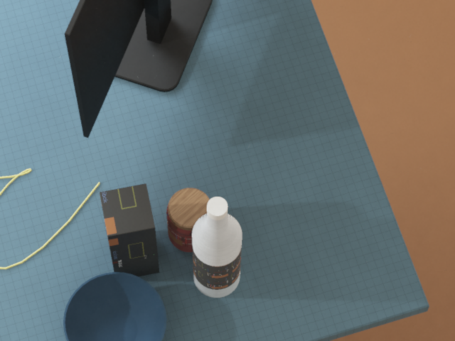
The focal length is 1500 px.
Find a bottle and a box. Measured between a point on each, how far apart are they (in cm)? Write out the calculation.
Bottle: pixel (217, 250), depth ≈ 224.6 cm
Box: pixel (131, 230), depth ≈ 225.5 cm
Gap in the image plane ≈ 13.3 cm
Depth gap = 225.5 - 224.6 = 0.9 cm
Straight-line distance = √(gap in the image plane² + depth gap²) = √(13.3² + 0.9²) = 13.3 cm
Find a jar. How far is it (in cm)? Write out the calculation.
Location: (185, 216)
Opposite edges: (166, 211), (195, 222)
Size in the image = √((195 - 166)² + (222 - 211)²) = 31 px
Real size ≈ 5.0 cm
Distance = focal length · real size / size in the image = 1500 · 5.0 / 31 = 241.9 cm
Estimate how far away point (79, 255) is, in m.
2.46
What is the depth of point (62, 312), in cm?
241.6
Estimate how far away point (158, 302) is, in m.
2.38
